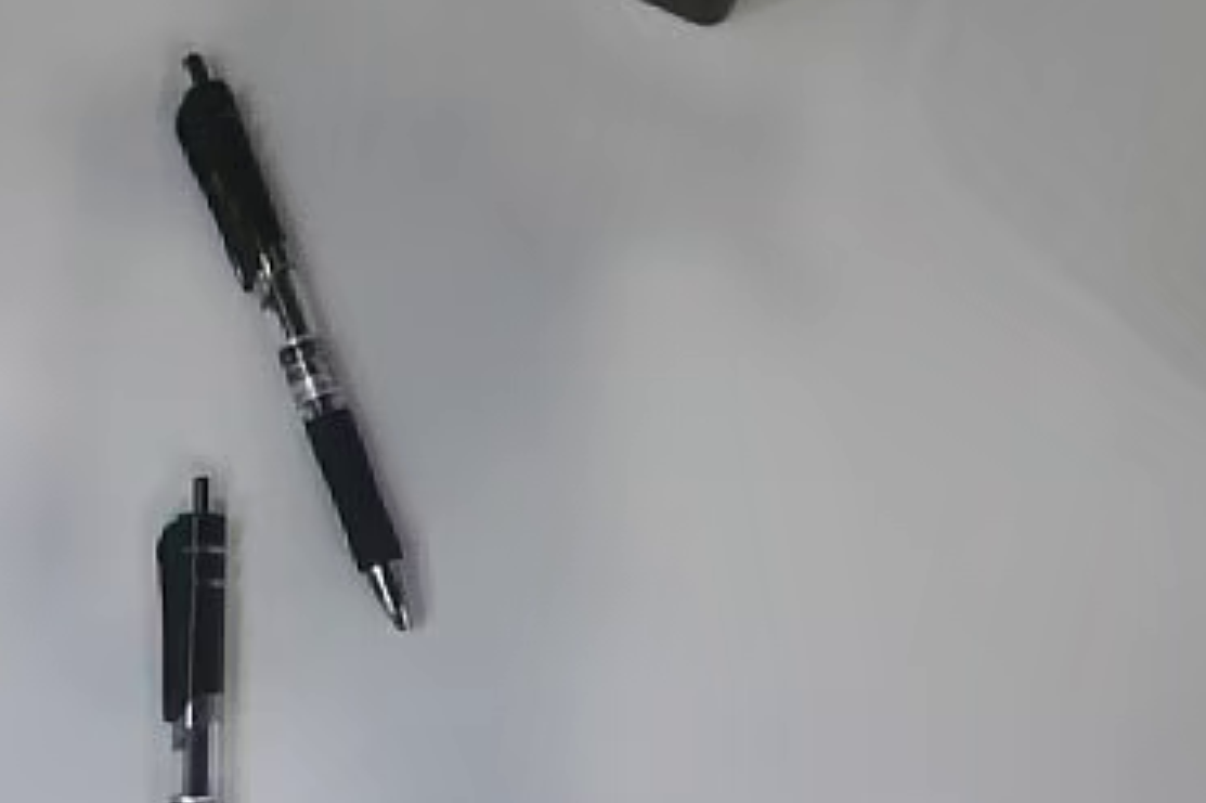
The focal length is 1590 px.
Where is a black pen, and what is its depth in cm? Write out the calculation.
Pixel: (212, 131)
Opposite edges: (186, 65), (402, 630)
Span in the image = sqrt((402 - 186)^2 + (630 - 65)^2) = 605 px
True span ≈ 14.9 cm
Distance = focal length * true span / span in the image = 1590 * 14.9 / 605 = 39.2 cm
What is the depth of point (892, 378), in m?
0.377
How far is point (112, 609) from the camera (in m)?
0.382
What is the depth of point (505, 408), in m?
0.381
